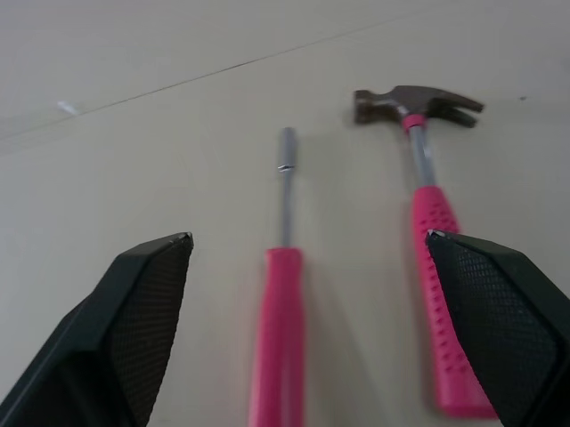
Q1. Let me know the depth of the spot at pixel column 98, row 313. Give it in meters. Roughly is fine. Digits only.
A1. 0.06

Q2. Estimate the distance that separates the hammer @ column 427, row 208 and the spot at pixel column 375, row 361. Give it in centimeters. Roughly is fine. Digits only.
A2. 7

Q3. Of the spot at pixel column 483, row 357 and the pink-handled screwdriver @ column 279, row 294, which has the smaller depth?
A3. spot at pixel column 483, row 357

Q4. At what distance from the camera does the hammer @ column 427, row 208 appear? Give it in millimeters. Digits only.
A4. 165

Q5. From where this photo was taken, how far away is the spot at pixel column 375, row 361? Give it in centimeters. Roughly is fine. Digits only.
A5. 14

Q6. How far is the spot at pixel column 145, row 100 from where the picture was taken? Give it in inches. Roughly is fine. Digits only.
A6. 11

